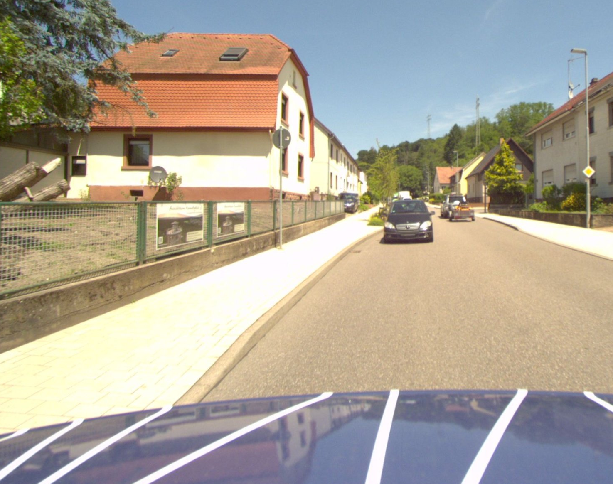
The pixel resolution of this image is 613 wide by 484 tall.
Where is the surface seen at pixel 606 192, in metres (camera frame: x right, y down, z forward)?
(16.79, -2.64, 17.90)

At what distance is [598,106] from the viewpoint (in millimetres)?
18040

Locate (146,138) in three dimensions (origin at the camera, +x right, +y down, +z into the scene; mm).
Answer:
(-7503, -5182, 20566)

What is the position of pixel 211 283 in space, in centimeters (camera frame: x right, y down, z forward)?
(-162, 71, 767)

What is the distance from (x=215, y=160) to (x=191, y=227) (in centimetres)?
1330

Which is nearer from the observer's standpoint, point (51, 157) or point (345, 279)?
point (345, 279)

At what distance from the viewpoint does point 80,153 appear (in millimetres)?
21320

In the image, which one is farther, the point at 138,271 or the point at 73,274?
the point at 138,271

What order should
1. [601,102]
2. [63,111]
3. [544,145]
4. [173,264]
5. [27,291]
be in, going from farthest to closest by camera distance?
[544,145] → [601,102] → [63,111] → [173,264] → [27,291]

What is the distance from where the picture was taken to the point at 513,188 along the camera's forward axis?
102ft

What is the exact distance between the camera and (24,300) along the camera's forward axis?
4.76 meters

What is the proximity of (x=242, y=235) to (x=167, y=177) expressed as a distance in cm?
1196

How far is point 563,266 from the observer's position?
788cm

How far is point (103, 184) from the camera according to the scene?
21241 mm

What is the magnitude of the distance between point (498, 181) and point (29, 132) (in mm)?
33605

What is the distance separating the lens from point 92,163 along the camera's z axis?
838 inches

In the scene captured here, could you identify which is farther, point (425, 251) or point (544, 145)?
point (544, 145)

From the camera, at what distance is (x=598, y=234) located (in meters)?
13.1

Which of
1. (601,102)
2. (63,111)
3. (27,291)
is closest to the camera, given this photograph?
(27,291)

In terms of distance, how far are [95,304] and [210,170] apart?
15483 mm

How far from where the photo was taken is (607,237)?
481 inches

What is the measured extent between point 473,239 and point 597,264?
6276 millimetres

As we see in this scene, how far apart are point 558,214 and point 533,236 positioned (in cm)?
588
